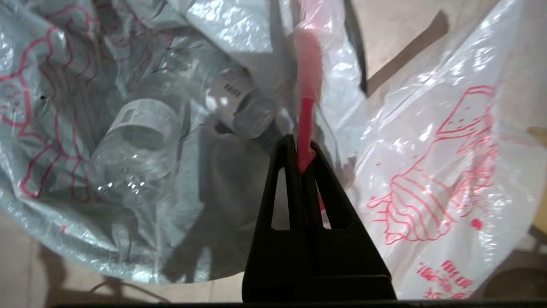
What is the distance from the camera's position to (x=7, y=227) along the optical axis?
44.0 cm

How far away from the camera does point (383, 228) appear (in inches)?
16.07

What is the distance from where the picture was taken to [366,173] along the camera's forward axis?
14.82 inches

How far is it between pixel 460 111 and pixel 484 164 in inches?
3.41

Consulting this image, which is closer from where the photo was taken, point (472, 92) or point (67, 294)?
point (472, 92)

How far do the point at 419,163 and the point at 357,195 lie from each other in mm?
96

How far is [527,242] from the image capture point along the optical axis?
0.506 metres

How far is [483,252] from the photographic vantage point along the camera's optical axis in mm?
390

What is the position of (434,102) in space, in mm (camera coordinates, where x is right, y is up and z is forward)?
(198, 63, 334)

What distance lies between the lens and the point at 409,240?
403mm

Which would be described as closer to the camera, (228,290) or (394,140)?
(394,140)

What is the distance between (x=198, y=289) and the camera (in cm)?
48.9

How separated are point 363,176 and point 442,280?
0.216m

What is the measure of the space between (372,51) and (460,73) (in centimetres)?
13.4

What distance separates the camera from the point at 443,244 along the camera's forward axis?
0.394 m

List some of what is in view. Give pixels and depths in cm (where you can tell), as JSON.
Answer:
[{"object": "new bag", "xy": [436, 171], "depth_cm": 38.5}, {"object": "full trash bag", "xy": [128, 141]}]

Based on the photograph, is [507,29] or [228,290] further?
[228,290]

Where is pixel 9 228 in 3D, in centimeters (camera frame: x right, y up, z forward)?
(-43.4, -12.1, 44.1)
